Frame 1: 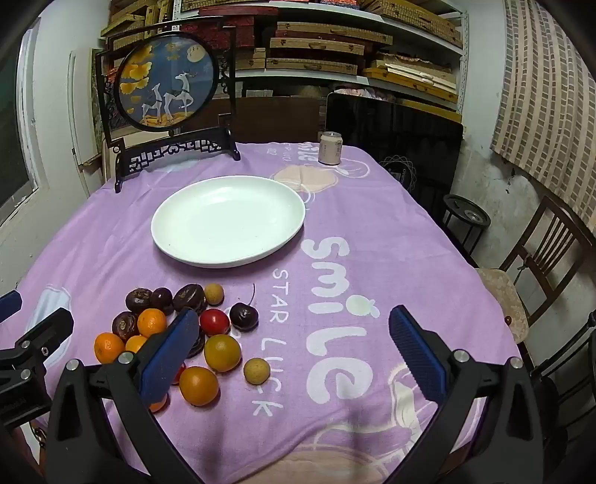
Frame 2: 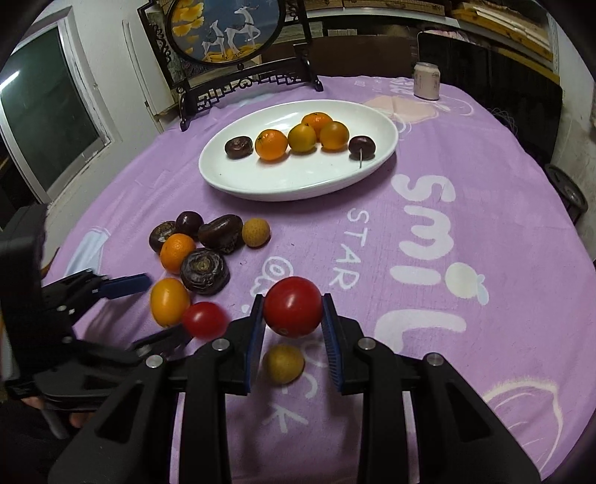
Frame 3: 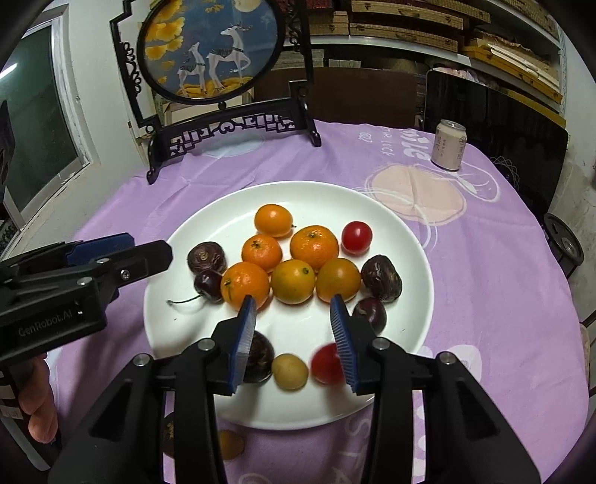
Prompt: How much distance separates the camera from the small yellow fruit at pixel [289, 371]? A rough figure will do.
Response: about 13 cm

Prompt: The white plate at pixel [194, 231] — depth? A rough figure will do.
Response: about 24 cm

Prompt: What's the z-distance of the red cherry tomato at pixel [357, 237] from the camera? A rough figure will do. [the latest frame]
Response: about 21 cm

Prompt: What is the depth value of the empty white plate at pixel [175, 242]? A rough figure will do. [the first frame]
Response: about 32 cm

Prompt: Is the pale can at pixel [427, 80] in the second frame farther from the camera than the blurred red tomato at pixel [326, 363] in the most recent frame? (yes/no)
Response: yes

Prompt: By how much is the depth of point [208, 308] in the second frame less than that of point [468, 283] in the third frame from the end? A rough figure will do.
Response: 13 cm

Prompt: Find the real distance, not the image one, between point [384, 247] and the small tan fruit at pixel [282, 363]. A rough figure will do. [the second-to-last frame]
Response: about 12 cm

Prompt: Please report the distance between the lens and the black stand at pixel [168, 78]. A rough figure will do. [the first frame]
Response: about 43 cm

